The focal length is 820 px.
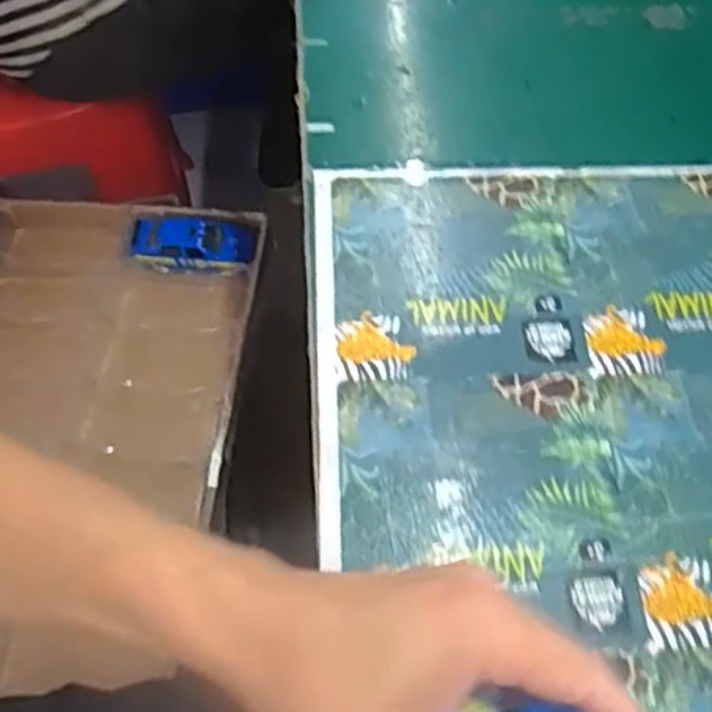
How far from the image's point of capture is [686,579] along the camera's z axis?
419 mm

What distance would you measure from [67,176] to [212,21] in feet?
0.82

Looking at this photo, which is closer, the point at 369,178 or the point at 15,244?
the point at 369,178

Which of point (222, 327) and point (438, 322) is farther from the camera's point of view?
point (222, 327)

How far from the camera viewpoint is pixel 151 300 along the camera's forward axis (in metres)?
0.87

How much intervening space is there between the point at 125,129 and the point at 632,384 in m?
0.66

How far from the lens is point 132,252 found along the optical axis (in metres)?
0.89

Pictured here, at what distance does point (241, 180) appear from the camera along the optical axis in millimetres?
1404

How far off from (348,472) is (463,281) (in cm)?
13.3

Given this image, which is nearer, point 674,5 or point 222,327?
point 674,5

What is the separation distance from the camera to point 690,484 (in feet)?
1.44

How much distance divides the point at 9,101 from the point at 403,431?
670 millimetres

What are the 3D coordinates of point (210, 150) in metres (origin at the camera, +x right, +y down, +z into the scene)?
(-0.260, -0.371, 1.442)

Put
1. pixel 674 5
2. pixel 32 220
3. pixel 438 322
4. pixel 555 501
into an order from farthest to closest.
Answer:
1. pixel 32 220
2. pixel 674 5
3. pixel 438 322
4. pixel 555 501

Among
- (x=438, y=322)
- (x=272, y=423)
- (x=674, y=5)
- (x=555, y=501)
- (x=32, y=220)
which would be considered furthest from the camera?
(x=272, y=423)

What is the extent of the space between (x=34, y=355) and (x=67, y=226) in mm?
167

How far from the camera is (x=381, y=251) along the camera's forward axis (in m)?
0.49

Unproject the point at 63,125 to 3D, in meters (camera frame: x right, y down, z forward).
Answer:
(-0.321, -0.254, 0.882)

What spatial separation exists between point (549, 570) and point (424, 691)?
0.16 meters

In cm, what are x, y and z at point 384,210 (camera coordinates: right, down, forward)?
(1.8, -9.2, 50.9)

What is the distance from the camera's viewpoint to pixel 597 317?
480mm

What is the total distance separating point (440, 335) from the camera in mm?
474

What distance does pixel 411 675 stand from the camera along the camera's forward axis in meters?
0.28
